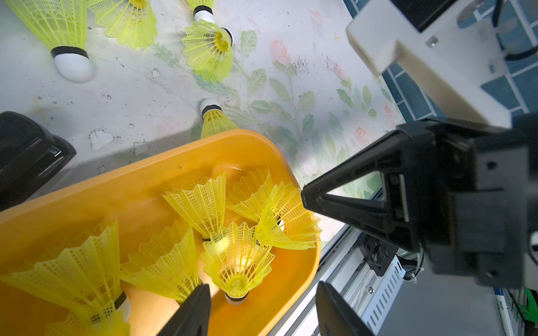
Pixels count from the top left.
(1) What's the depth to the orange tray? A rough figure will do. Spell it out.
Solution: Fifteen centimetres
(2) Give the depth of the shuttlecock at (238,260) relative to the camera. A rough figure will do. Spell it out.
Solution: Nineteen centimetres
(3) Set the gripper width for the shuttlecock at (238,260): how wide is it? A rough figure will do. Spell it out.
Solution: Six centimetres
